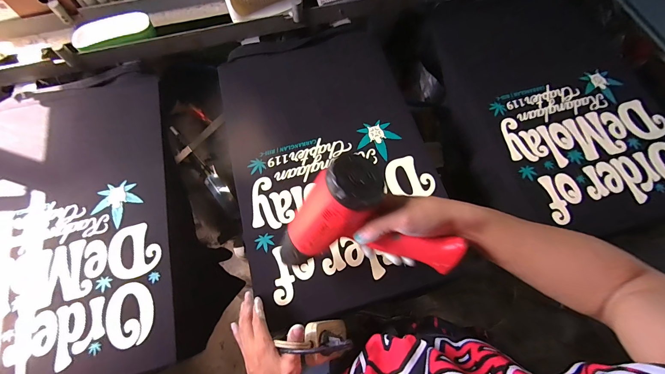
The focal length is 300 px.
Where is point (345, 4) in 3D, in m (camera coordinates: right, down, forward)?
(0.033, -0.470, 0.778)

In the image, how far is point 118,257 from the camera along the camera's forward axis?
1.871 ft

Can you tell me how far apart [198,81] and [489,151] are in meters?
1.260

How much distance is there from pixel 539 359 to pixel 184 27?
1.878 m

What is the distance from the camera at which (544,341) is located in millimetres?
1307

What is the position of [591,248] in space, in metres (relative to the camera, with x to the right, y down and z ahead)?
(0.288, 0.069, 0.336)

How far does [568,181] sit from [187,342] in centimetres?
79.8

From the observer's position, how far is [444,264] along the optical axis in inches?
14.12

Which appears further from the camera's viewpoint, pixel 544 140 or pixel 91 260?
pixel 544 140

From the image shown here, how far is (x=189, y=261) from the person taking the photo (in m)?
0.627

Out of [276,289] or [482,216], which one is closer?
[482,216]

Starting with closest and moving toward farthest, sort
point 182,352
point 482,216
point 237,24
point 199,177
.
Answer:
point 482,216
point 182,352
point 237,24
point 199,177

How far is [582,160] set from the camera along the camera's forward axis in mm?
634

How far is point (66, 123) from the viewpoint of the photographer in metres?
0.680

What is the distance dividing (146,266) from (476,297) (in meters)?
1.447

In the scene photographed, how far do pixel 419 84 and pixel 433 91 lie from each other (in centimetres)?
12.7

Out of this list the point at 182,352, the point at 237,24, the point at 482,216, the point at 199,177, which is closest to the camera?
the point at 482,216

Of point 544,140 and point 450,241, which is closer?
point 450,241

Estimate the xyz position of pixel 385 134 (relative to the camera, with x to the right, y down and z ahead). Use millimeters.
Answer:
(116, -114, 659)

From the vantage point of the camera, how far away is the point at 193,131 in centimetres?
145.3

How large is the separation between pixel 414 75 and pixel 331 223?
1311mm

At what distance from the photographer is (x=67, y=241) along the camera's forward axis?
58.3cm

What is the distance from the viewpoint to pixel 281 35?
0.792 metres
